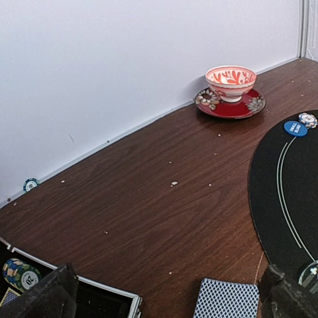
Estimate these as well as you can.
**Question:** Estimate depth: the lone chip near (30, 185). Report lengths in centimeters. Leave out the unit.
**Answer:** 41.1

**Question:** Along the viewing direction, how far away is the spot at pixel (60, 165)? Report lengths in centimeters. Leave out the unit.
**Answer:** 44.0

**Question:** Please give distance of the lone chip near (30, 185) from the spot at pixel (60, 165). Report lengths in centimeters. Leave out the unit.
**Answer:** 7.6

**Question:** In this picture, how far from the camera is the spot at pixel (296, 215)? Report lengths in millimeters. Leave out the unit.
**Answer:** 254

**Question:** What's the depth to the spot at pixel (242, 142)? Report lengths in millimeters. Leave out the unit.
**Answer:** 383

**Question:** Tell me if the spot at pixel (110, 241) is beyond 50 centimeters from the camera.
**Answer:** nope

